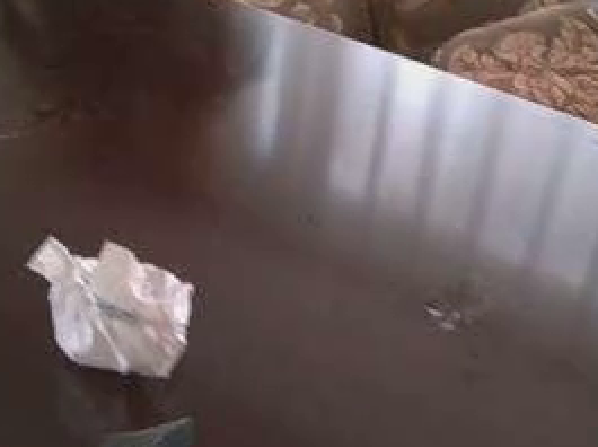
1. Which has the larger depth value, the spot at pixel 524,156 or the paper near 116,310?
spot at pixel 524,156
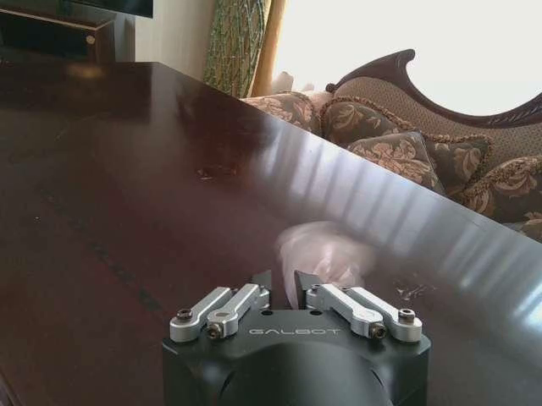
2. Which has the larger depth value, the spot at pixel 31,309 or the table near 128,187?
table near 128,187
